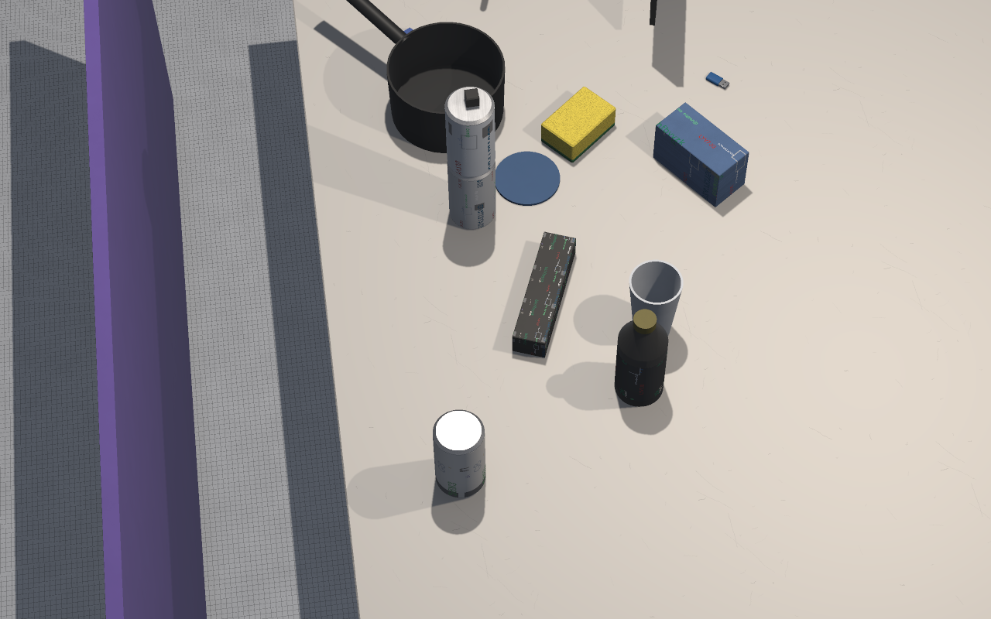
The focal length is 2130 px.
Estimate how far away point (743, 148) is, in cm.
298.5
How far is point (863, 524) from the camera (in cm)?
274.5
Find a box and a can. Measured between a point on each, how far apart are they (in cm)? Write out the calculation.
Box: at (700, 154), depth ≈ 298.0 cm
Can: at (470, 134), depth ≈ 281.9 cm
Difference across the image ≈ 32.0 cm
Depth difference = 298.0 - 281.9 = 16.1 cm
Straight-line distance = sqrt(difference across the image^2 + depth difference^2) = sqrt(32.0^2 + 16.1^2) = 35.8 cm
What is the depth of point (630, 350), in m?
2.747
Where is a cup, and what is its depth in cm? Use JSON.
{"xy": [656, 290], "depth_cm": 288.1}
